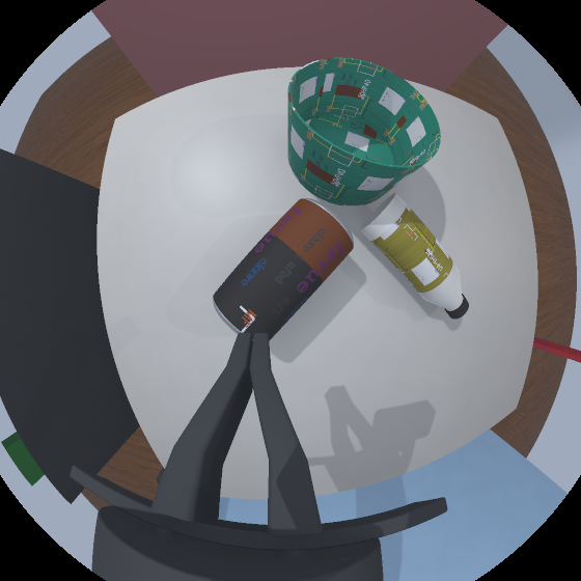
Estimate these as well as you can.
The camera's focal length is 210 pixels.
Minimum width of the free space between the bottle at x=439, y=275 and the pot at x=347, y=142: 0.5 centimeters
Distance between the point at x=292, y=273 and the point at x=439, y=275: 14.4 centimeters
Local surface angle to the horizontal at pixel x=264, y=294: 3 degrees
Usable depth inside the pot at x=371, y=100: 9.3 centimeters
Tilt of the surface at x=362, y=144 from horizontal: 0 degrees
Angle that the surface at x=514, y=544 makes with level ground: 90 degrees
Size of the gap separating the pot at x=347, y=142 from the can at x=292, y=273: 2.3 centimeters
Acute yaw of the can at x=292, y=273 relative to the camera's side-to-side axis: 48 degrees
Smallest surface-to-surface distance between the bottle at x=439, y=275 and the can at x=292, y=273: 2.0 centimeters
